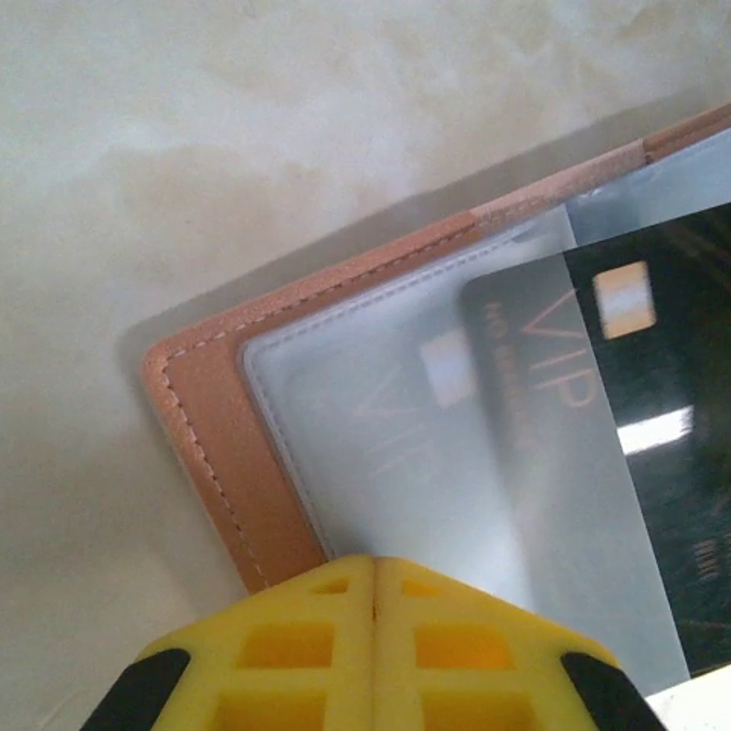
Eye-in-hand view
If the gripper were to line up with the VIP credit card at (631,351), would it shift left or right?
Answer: right
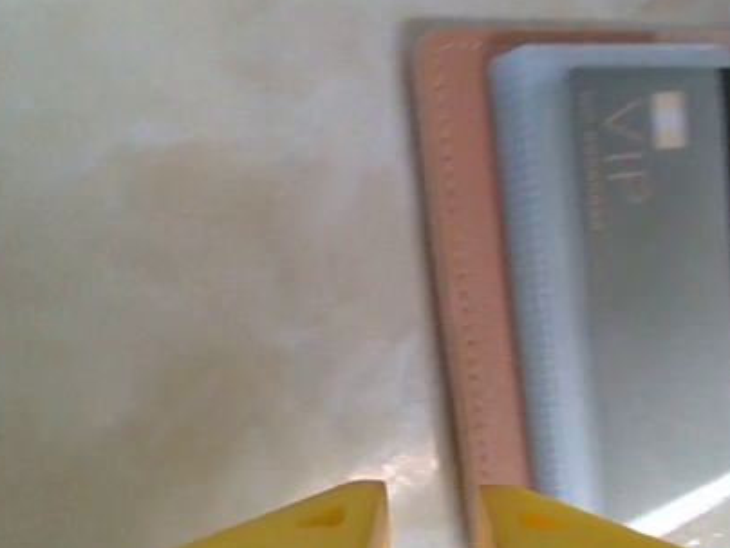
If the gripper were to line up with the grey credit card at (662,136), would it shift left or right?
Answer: right
